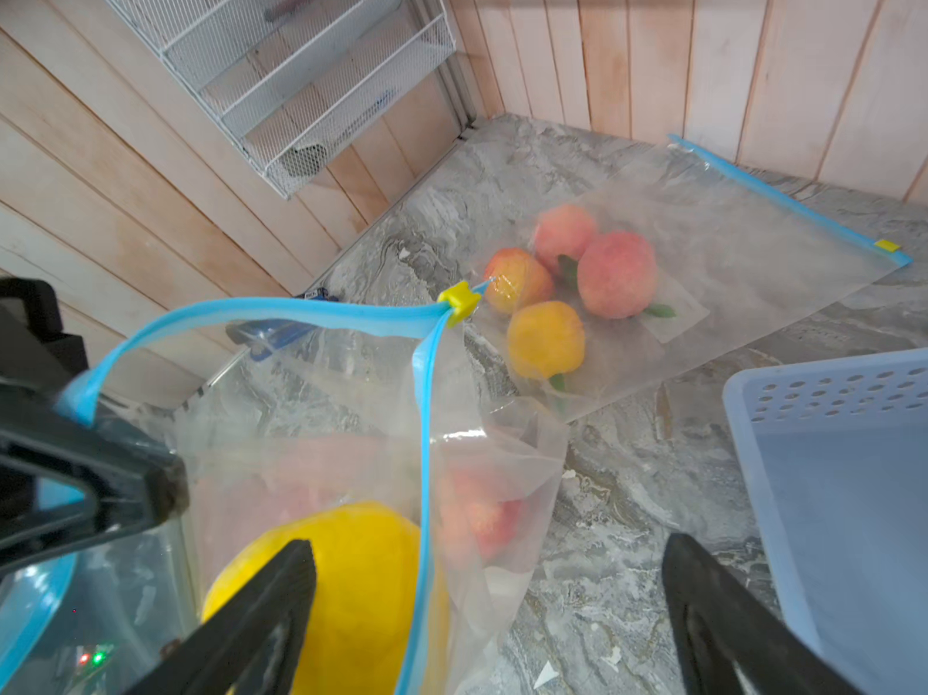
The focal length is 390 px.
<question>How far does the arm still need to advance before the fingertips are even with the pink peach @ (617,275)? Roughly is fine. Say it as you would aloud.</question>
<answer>Twenty-nine centimetres.</answer>
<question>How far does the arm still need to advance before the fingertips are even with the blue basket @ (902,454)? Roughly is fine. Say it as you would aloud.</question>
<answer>Fifteen centimetres.</answer>
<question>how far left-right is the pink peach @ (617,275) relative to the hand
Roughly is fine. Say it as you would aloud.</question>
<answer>Twelve centimetres right.</answer>
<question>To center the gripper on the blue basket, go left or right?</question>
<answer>Right.</answer>
